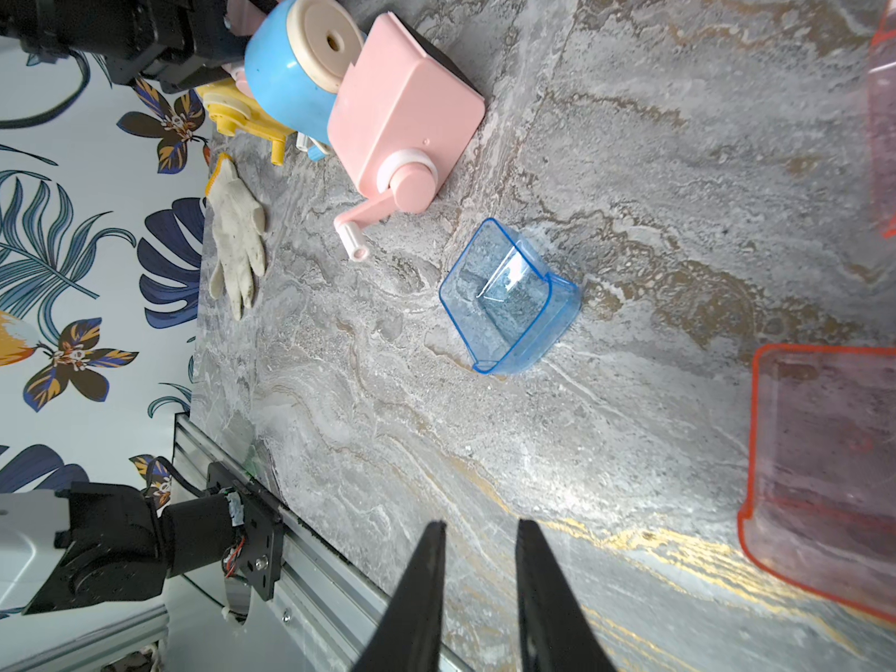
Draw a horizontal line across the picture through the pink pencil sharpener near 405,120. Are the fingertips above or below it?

below

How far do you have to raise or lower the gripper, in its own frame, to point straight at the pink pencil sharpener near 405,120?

up 9.1 centimeters

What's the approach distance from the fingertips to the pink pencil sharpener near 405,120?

15.8 centimeters

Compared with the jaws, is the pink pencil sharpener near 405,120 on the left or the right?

left

